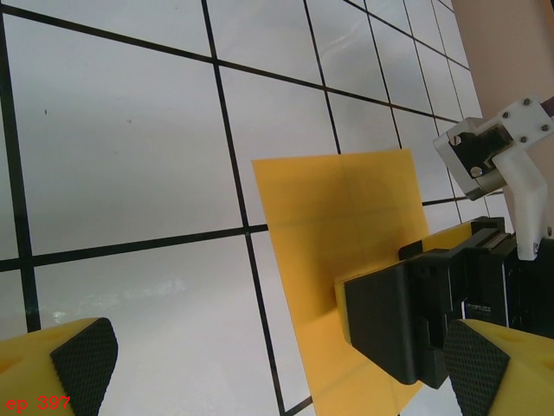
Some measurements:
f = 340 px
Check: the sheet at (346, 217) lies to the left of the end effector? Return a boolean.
False

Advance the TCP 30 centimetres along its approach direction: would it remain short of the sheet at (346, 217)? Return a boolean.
False

